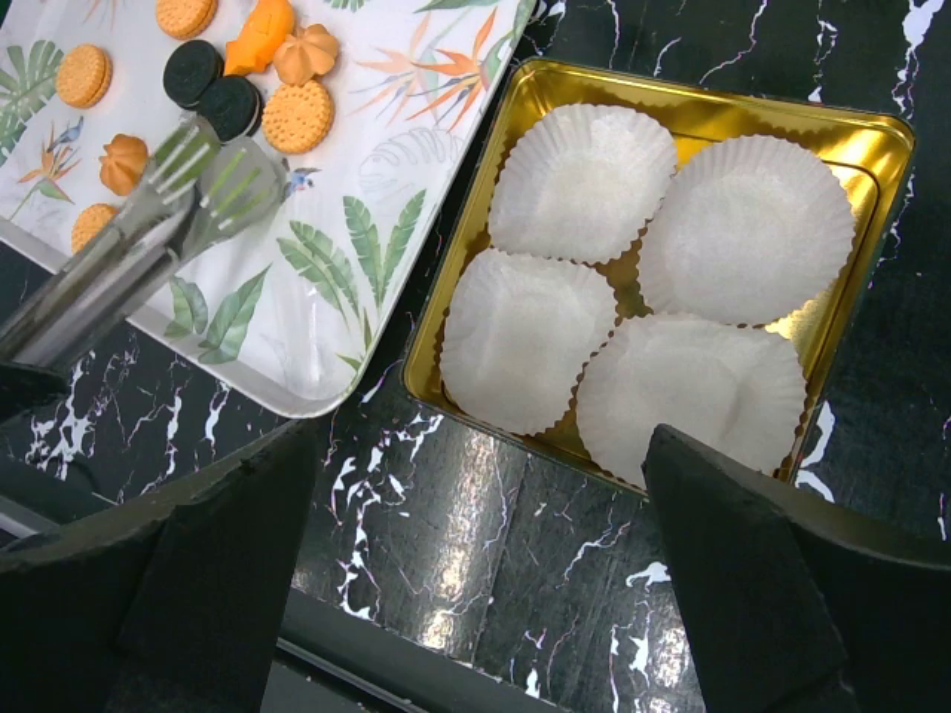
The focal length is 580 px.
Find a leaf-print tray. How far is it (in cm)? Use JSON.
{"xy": [283, 311], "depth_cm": 36.0}
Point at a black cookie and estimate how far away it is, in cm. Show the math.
Position in the image: (196, 63)
Opposite edges: (170, 96), (212, 46)
Size in the image = sqrt((212 - 170)**2 + (96 - 46)**2) = 65 px
Physical size ~ 4.4 cm
Distance from the camera = focal length * physical size / size in the image = 580 * 4.4 / 65 = 39.3 cm
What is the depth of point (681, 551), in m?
0.122
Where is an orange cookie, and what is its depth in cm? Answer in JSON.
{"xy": [299, 112], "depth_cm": 35.6}
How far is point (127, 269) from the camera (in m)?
0.276
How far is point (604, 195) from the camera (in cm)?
29.2
